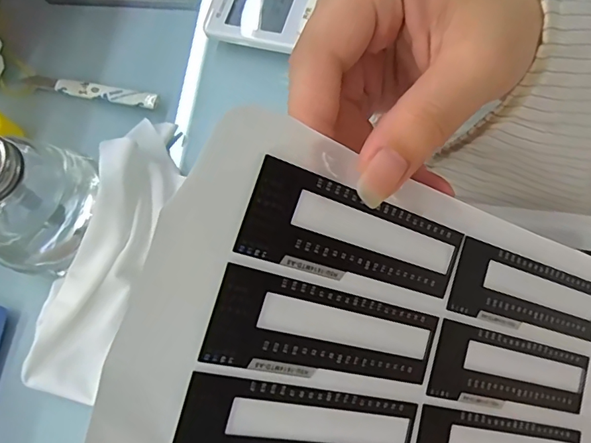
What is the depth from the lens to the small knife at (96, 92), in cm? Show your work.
Opposite edges: (22, 79), (157, 102)
True span across the view ≈ 9.9 cm
Apparent span = sqrt((157 - 22)^2 + (102 - 79)^2) = 137 px
Focal length ≈ 480 px
Depth = focal length * true span / apparent span = 480 * 9.9 / 137 = 34.7 cm
